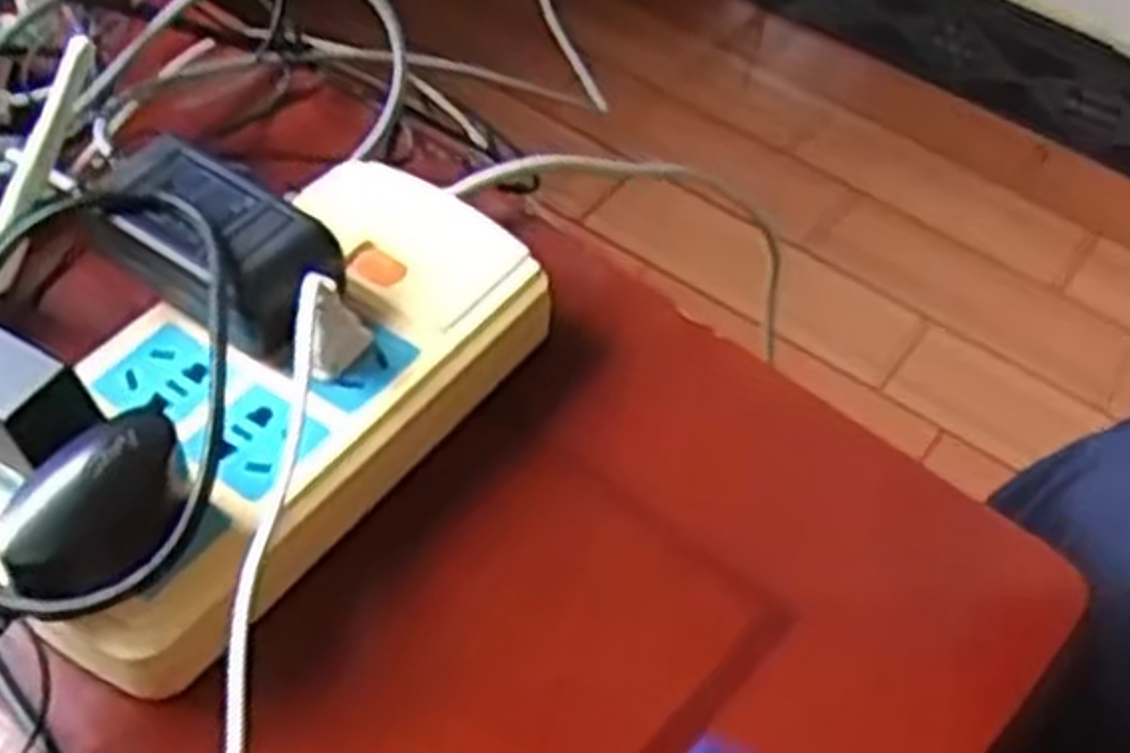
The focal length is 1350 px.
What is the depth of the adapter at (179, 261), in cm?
46.2
